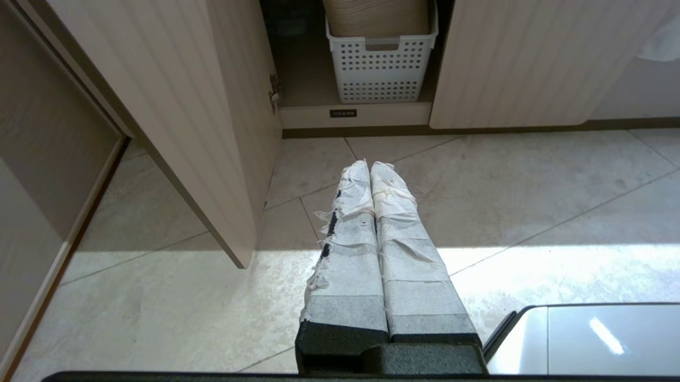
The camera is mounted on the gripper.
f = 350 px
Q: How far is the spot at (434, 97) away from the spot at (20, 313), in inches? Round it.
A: 40 in
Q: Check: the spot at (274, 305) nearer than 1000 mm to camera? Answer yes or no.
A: Yes
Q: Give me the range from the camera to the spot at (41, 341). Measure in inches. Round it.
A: 28 in
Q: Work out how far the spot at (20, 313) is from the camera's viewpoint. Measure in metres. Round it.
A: 0.70 m
